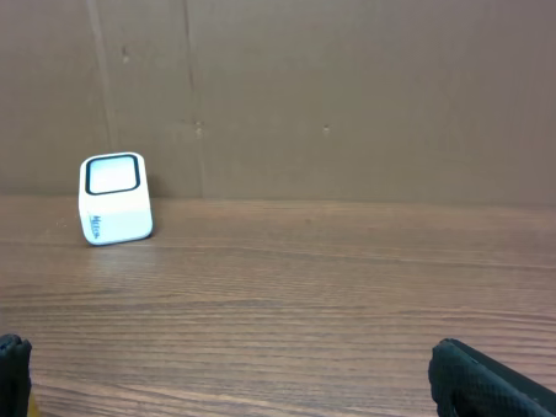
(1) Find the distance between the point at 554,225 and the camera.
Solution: 56.1 centimetres
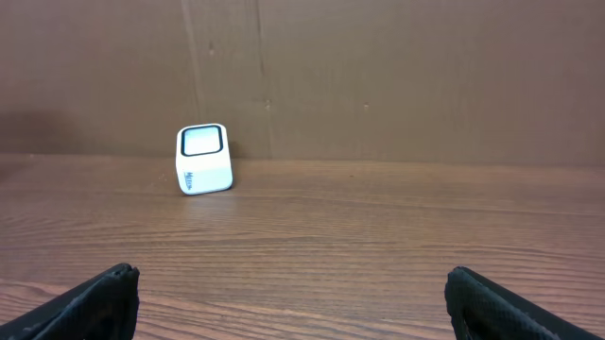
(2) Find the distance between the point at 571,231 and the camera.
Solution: 39.5 centimetres
